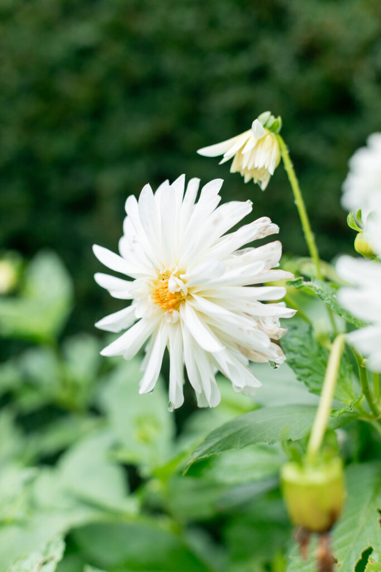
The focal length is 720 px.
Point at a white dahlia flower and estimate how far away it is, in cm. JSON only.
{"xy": [194, 290], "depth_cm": 32.6}
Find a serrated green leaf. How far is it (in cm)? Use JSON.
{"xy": [258, 429], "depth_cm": 33.6}
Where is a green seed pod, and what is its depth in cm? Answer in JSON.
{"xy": [313, 494], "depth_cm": 25.0}
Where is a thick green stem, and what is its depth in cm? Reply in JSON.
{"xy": [300, 205], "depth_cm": 36.3}
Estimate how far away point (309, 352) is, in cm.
35.7
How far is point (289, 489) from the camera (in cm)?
25.3
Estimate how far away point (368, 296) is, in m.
0.256
